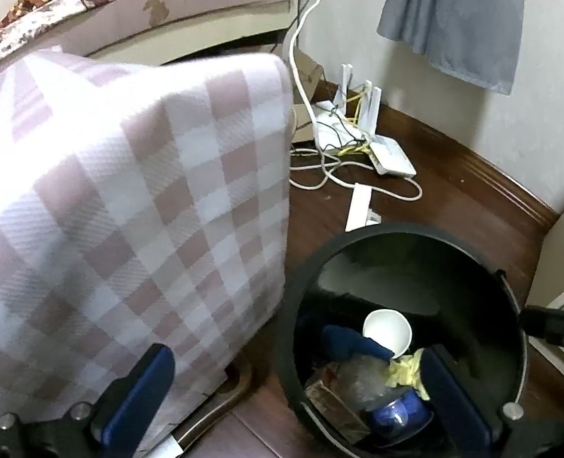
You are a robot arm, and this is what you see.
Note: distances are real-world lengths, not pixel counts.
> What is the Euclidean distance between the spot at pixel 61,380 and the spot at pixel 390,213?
63.9 cm.
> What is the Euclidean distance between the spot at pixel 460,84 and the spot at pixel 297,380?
76.2 cm.
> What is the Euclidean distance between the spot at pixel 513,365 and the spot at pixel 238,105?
30.2 cm.
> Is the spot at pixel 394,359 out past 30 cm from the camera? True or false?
True.
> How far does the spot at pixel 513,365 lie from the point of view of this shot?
20.1 cm.
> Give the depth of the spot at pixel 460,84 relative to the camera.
60.3 cm.
